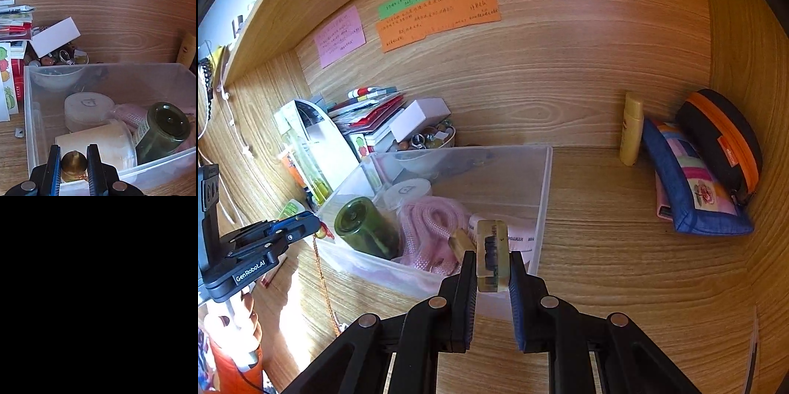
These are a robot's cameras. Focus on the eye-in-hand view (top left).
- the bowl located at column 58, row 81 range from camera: 248mm.
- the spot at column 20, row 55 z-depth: 221mm.
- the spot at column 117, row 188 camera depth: 77mm.
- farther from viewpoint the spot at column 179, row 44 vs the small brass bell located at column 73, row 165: The spot at column 179, row 44.
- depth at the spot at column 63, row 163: 112mm.
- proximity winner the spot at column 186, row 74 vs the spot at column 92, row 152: The spot at column 92, row 152.
